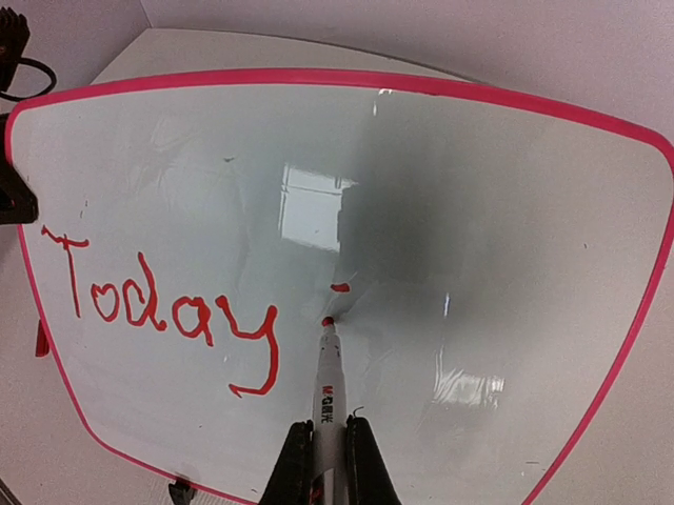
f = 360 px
the point at <504, 462> depth from viewpoint	0.171 m.
the point at <450, 410> depth	0.162 m.
nearer the camera, the point at <232, 425> or the point at <569, 143>	The point at <569, 143>.
the point at <213, 286> distance to camera	0.162 m.
the point at <145, 199> distance from lens	0.153 m.
